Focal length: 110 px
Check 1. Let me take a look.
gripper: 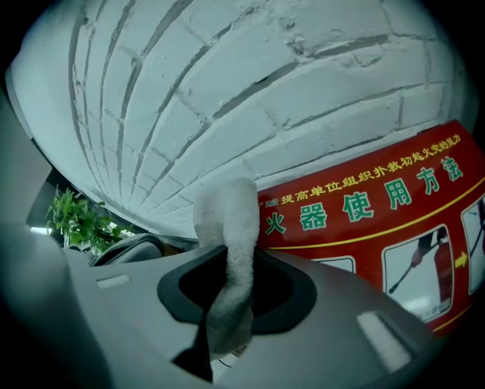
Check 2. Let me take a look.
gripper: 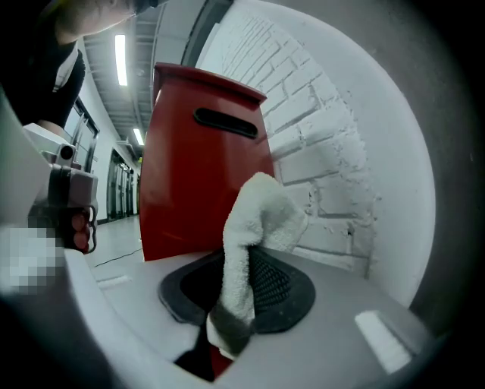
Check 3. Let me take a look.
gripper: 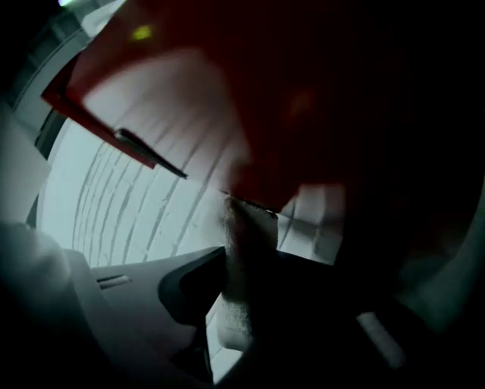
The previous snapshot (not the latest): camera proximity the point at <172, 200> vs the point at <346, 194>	the point at <172, 200>
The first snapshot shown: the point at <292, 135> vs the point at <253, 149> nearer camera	the point at <292, 135>
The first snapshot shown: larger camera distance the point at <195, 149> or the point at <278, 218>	the point at <195, 149>
